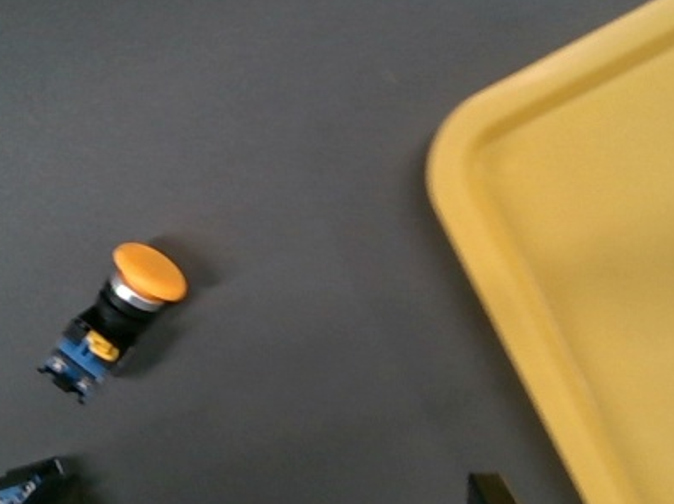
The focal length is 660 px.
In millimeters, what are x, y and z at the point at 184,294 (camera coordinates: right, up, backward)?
(-76, -21, -324)

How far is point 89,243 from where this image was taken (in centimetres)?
33.7

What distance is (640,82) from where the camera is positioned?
303 millimetres

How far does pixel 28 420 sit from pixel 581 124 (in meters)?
0.33

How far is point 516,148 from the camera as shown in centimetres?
31.1

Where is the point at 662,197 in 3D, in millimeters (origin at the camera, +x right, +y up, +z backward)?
(151, 25, -312)

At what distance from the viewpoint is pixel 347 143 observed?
31.9cm

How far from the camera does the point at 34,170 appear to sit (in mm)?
331

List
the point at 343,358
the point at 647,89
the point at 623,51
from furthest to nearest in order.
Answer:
the point at 343,358 > the point at 647,89 > the point at 623,51

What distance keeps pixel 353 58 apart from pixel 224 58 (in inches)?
2.43

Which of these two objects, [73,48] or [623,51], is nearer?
[623,51]

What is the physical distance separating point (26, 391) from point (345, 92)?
23.8 cm

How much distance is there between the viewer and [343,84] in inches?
12.32

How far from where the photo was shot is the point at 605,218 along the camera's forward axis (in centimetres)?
31.6

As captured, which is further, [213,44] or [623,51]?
[213,44]

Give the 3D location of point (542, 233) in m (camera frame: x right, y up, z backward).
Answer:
(0.098, 0.009, -0.318)

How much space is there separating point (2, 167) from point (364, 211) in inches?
7.39

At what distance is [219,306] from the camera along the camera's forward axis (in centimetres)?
33.9

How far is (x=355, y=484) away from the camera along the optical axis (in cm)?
35.5

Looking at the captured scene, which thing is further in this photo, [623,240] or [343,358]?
[343,358]

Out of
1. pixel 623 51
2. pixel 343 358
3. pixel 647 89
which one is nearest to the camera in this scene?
pixel 623 51

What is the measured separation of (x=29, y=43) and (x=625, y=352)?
1.087 ft

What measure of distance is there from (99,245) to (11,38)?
111 mm
